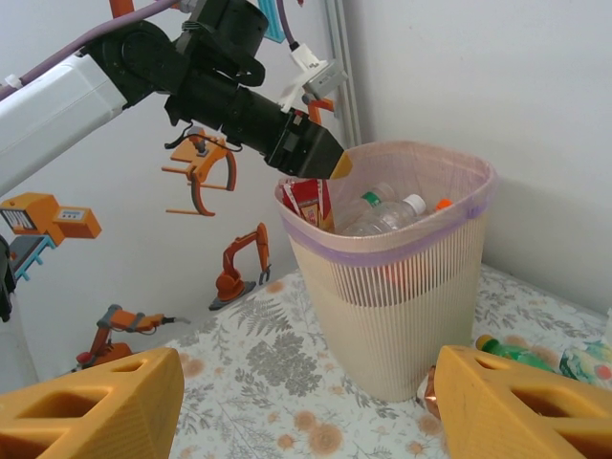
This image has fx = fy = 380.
Question: Give a pixel on the bin, and its distance along the optical axis in millimetres.
Answer: (402, 316), 439 mm

Question: Give a pixel on the green bottle, and its distance along the optical axis in millimetres.
Answer: (512, 351), 512 mm

Question: Which of the point at (212, 251) and the point at (502, 97) is at the front, depth-wise?
Answer: The point at (502, 97).

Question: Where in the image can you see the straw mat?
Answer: No straw mat in view.

